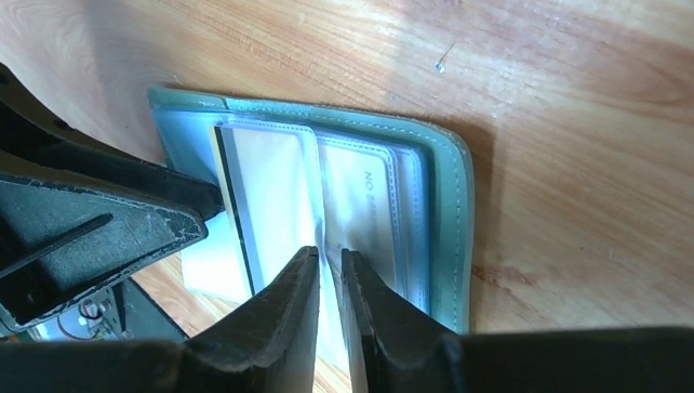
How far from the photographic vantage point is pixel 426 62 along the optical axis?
0.389 feet

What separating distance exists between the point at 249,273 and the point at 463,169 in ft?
0.383

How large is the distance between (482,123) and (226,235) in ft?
0.430

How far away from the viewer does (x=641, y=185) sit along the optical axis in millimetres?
98

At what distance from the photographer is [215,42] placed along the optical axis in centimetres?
17.1

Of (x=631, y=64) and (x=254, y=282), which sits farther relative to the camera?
(x=254, y=282)

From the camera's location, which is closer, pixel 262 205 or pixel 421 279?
pixel 421 279

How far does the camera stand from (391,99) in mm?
130

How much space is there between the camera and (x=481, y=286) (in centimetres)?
13.6

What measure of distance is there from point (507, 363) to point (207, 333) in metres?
0.060

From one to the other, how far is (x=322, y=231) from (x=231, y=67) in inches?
2.73

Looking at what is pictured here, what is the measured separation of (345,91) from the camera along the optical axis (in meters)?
0.140

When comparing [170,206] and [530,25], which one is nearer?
[530,25]

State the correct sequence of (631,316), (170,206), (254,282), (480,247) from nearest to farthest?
(631,316) → (480,247) → (170,206) → (254,282)

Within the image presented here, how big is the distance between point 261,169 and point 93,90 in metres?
0.153

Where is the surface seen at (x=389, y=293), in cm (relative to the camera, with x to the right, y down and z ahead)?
(0.9, 2.1, 10.1)

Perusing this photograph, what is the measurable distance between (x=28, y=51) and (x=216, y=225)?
210mm

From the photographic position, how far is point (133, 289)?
359mm

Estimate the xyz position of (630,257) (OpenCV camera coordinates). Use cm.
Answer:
(6.4, 1.4, 10.5)

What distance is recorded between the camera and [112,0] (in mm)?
207

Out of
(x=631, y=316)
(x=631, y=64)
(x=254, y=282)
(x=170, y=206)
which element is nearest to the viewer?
(x=631, y=64)

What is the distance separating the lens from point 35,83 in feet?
1.051

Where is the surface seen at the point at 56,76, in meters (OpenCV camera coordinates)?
(-0.184, -0.076, 0.289)
